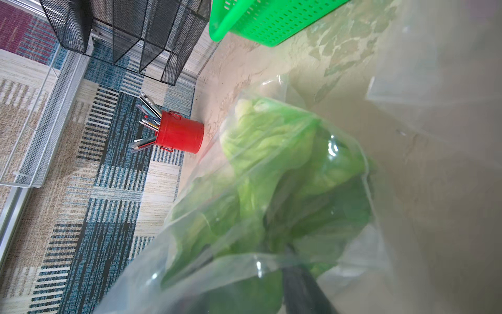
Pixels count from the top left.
how much further forward from the gripper tips to the red pen bucket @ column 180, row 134
Measure in centimeters. Leave out the unit. Answer: 39
What's the lateral misalignment of the red pen bucket relative to the jaws, in centimeters? Leave out the unit. Positive means right. Answer: -19
